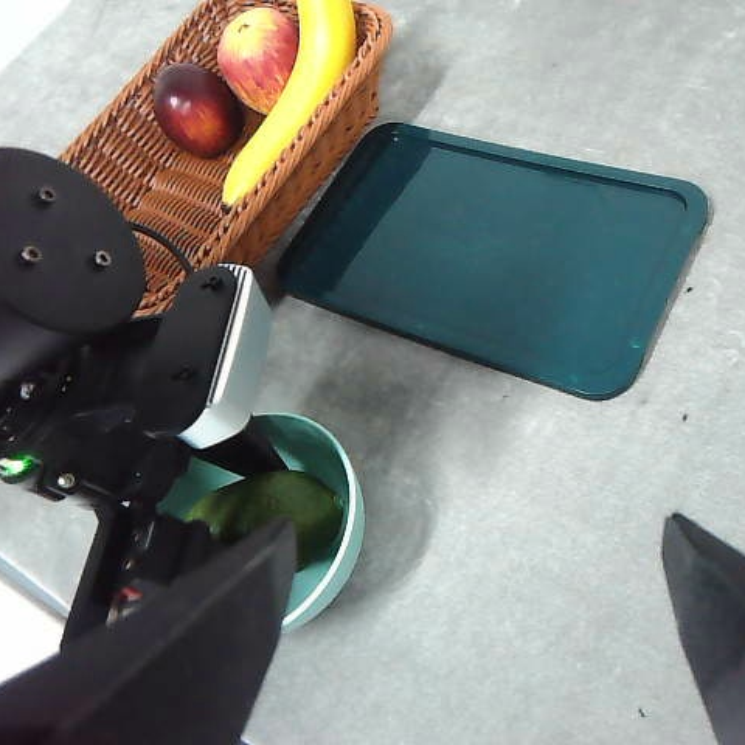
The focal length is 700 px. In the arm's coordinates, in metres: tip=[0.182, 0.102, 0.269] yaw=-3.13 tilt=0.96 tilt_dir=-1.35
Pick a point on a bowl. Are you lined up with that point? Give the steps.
Bowl: pixel (346, 537)
Going straight down, the gripper lands at: (622, 708)
Gap right in the image ≈ -0.118 m
Gap up in the image ≈ 0.070 m
Image right, in the arm's axes = (cos(yaw), sin(yaw)) = (cos(-3.13), sin(-3.13)) = (-1.000, -0.012)
Image up, in the arm's axes = (-sin(yaw), cos(yaw)) = (0.012, -1.000)
Move = gap right × image right + gap up × image up = -0.118 × (-1.000, -0.012) + 0.070 × (0.012, -1.000) = (0.119, -0.069) m
Goal = tip + move = (0.182, 0.102) + (0.119, -0.069) = (0.301, 0.033) m
Length of the move = √(0.119² + (-0.069)²) = 0.138 m
Lined up (within 0.02 m)? 0.138 ≥ 0.02, so no
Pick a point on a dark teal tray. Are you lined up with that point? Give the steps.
Dark teal tray: pixel (497, 258)
Going straight down, the gripper lands at: (622, 708)
Gap right in the image ≈ -0.053 m
Gap up in the image ≈ 0.269 m
Image right, in the arm's axes = (cos(yaw), sin(yaw)) = (cos(-3.13), sin(-3.13)) = (-1.000, -0.012)
Image up, in the arm's axes = (-sin(yaw), cos(yaw)) = (0.012, -1.000)
Move = gap right × image right + gap up × image up = -0.053 × (-1.000, -0.012) + 0.269 × (0.012, -1.000) = (0.056, -0.268) m
Goal = tip + move = (0.182, 0.102) + (0.056, -0.268) = (0.238, -0.166) m
Length of the move = √(0.056² + (-0.268)²) = 0.274 m
Lined up (within 0.02 m)? 0.274 ≥ 0.02, so no
